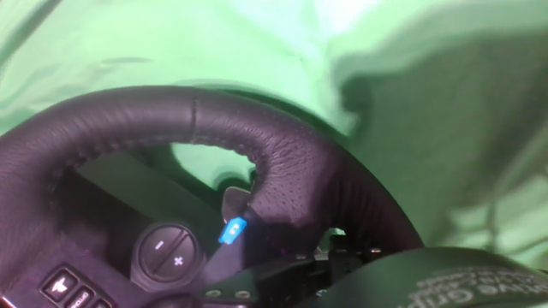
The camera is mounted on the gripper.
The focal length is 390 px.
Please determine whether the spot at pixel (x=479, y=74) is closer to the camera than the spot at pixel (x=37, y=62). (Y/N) Y
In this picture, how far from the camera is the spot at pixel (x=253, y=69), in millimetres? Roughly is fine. 285 millimetres
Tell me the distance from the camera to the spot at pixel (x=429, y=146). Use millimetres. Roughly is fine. 280 millimetres
